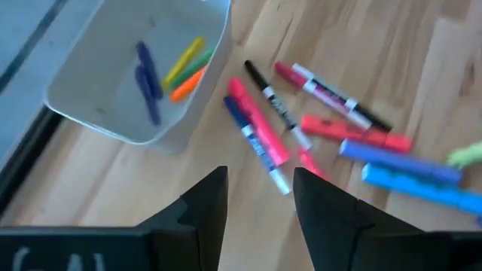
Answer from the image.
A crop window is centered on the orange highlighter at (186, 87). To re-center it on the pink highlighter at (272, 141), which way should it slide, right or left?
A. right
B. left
A

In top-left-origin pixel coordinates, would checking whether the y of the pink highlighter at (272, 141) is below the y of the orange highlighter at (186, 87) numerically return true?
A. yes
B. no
B

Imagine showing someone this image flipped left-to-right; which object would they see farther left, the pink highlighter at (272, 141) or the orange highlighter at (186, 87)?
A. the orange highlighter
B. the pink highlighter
B

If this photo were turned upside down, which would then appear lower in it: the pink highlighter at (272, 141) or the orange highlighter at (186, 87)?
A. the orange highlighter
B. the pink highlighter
A

